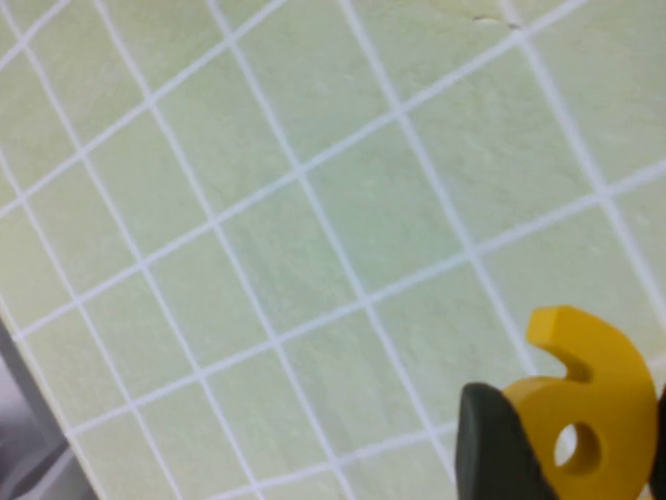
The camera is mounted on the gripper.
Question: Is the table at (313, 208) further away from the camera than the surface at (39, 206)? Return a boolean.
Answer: False

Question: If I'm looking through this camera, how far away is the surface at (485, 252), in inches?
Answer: 7.3 inches.

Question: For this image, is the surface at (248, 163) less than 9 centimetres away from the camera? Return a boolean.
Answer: False

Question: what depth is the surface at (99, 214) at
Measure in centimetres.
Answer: 24.4 centimetres.

